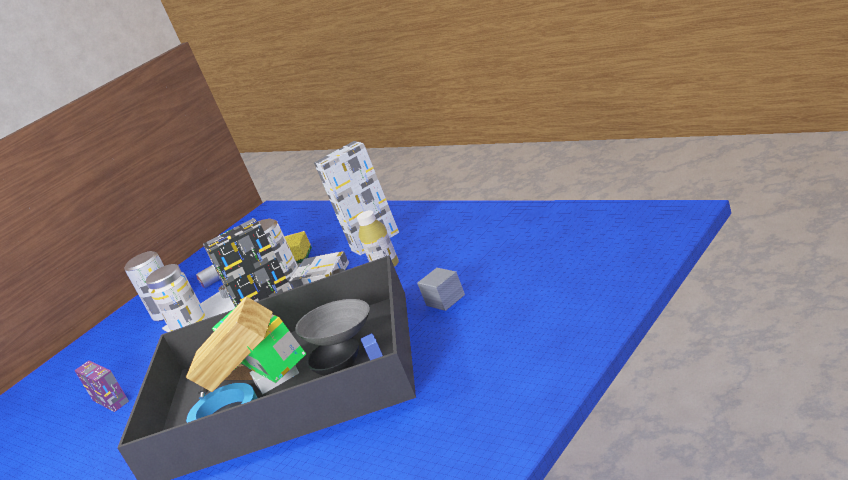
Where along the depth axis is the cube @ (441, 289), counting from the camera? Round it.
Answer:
5 feet.
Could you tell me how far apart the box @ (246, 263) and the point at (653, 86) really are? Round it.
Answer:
8 feet.
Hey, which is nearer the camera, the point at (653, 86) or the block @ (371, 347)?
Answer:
The block @ (371, 347).
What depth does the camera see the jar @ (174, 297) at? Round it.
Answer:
5 feet.
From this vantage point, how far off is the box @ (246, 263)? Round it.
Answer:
5 feet.
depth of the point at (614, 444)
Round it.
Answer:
7 feet.
